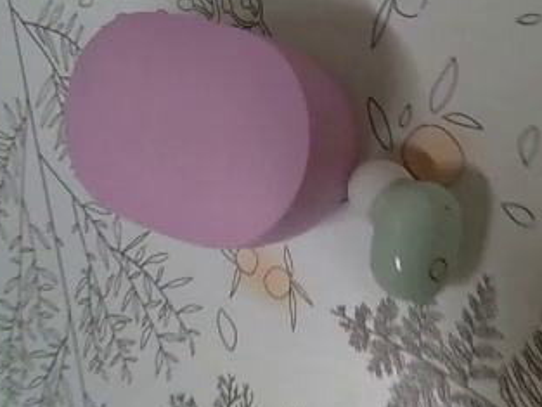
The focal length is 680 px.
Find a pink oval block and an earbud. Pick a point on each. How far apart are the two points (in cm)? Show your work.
Pink oval block: at (210, 134), depth: about 12.0 cm
Earbud: at (414, 213), depth: about 11.8 cm
Offset across the image: about 3.9 cm
Depth offset = 12.0 - 11.8 = 0.2 cm
Distance = sqrt(offset across the image^2 + depth offset^2) = sqrt(3.9^2 + 0.2^2) = 3.9 cm
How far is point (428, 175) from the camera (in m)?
0.128
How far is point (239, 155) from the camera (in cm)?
11.8
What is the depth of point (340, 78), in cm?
13.6
